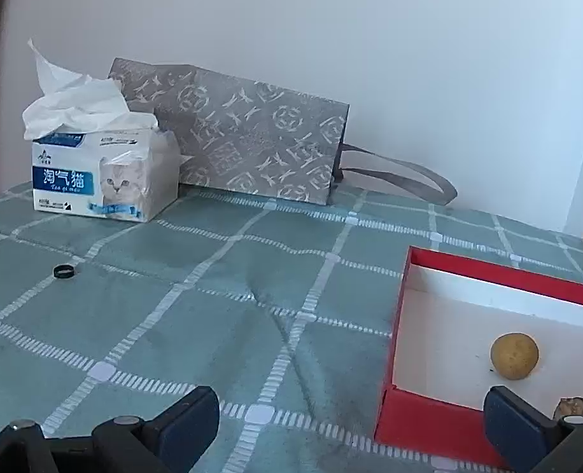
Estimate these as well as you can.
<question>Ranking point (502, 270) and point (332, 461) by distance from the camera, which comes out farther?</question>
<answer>point (502, 270)</answer>
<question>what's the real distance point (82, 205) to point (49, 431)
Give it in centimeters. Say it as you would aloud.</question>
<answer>twenty-eight centimetres</answer>
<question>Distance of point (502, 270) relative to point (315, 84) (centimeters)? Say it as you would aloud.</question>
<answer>fifty-four centimetres</answer>
